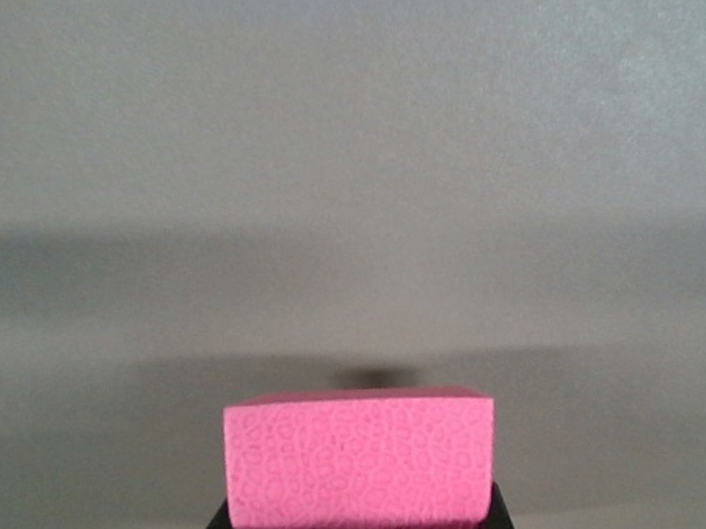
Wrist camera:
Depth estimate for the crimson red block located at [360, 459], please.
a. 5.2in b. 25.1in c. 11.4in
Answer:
a.
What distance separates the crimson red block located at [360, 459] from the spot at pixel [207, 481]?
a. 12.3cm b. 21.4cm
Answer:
a.
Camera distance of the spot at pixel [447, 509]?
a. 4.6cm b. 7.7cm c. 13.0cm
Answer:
c.
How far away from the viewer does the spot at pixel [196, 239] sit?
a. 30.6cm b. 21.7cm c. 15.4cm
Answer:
b.
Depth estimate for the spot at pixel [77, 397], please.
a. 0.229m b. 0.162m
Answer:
a.
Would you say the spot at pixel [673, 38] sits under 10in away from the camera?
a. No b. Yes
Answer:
b.
